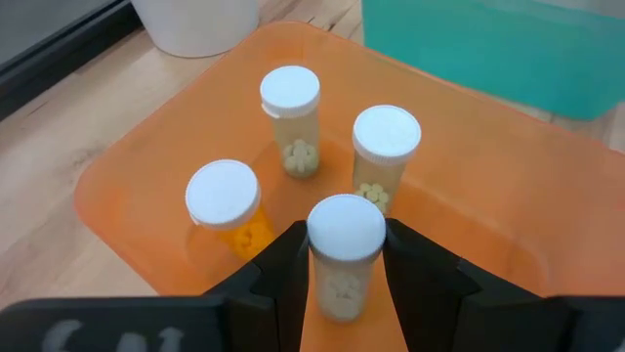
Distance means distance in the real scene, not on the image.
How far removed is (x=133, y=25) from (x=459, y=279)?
1.042 ft

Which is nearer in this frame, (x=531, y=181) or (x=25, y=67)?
(x=531, y=181)

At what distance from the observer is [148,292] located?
160mm

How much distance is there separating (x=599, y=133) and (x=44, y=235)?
13.47 inches

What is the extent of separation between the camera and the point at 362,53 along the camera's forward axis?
0.487ft

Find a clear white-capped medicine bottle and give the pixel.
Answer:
(344, 256)

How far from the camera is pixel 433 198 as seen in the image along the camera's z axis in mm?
180

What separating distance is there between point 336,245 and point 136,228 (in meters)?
0.09

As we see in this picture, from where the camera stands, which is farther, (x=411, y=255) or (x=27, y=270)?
(x=27, y=270)

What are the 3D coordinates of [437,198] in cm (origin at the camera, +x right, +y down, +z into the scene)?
(7.0, 1.1, 17.9)

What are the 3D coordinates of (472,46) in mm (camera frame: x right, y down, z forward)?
(98, -83, 197)

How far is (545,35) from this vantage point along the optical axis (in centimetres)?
17.2

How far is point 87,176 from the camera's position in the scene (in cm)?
11.3

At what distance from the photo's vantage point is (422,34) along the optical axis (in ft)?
0.68

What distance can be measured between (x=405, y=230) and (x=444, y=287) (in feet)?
0.11

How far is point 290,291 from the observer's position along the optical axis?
71 millimetres

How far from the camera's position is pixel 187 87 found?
5.39 inches

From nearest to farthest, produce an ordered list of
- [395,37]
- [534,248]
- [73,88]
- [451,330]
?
[451,330], [534,248], [395,37], [73,88]
